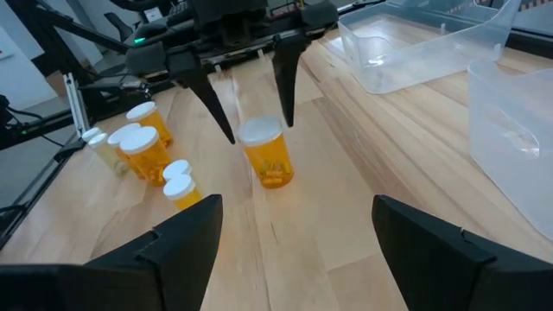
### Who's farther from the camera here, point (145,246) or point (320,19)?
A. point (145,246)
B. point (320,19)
B. point (320,19)

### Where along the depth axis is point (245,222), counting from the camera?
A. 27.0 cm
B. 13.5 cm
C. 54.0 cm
A. 27.0 cm

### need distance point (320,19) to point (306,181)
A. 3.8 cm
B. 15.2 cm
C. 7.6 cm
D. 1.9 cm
B. 15.2 cm

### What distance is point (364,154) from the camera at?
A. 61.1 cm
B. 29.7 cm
B. 29.7 cm

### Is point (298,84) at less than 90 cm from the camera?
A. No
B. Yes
B. Yes

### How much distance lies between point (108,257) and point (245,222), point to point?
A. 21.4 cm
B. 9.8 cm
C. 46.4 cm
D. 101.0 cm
A. 21.4 cm

